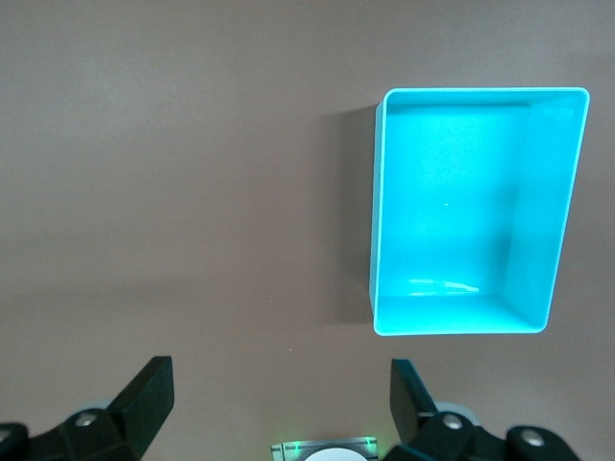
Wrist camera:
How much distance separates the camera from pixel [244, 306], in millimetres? 606 millimetres
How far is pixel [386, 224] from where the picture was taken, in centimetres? 57.1 centimetres
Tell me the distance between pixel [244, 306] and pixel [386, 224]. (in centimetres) 26.4 centimetres
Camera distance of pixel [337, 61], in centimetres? 50.8 centimetres
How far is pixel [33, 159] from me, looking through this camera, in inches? 21.2 inches
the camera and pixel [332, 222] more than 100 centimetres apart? no
